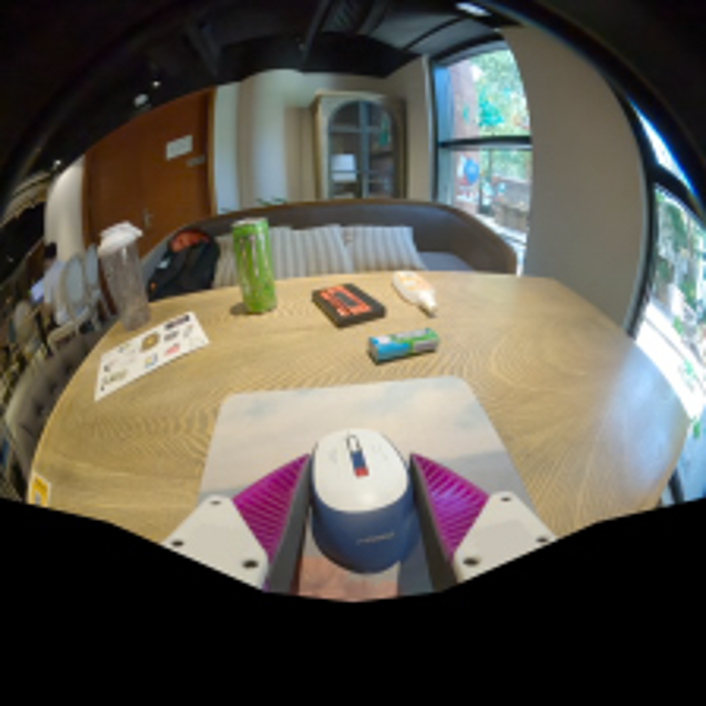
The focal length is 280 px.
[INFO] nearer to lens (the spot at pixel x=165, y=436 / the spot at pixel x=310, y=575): The spot at pixel x=310, y=575
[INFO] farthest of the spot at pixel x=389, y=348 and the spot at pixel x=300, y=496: The spot at pixel x=389, y=348
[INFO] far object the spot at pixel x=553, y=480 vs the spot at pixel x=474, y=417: The spot at pixel x=474, y=417
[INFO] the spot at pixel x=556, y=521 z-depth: 5.5 inches
